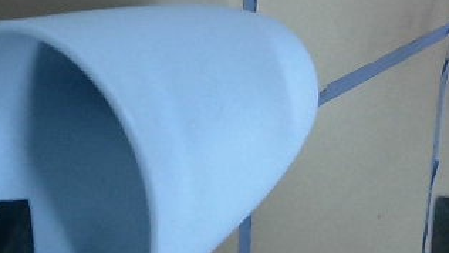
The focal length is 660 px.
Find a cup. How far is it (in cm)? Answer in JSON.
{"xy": [145, 127], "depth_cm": 14.7}
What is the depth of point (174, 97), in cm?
15.8
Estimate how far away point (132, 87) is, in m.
0.15
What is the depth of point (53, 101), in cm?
19.8
